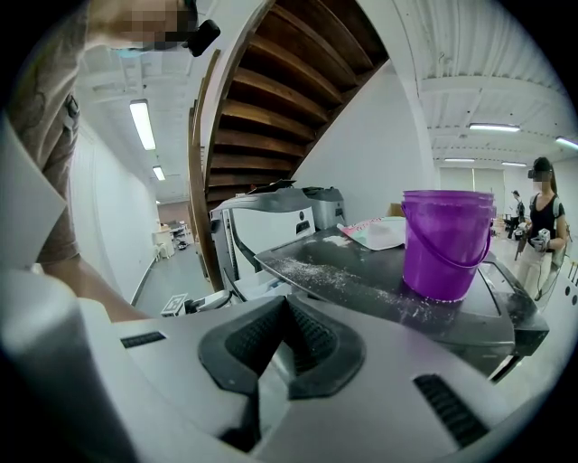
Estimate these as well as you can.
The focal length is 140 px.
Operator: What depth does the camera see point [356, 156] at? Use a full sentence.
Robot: From where the picture was taken, point [356, 156] is about 4 feet away.
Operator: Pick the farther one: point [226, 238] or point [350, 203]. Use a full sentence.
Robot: Comparing point [350, 203] and point [226, 238], the more distant object is point [350, 203].
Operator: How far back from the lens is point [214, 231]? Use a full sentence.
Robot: Along the camera's viewing axis, point [214, 231] is 3 feet out.
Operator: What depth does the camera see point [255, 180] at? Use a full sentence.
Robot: As far as I can tell, point [255, 180] is 6 feet from the camera.
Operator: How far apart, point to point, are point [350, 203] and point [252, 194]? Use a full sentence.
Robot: In the real scene, point [350, 203] and point [252, 194] are separated by 4 feet, point to point.
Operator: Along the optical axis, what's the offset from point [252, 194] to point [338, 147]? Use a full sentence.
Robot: The difference in camera distance, point [338, 147] minus point [252, 194], is 2 feet.
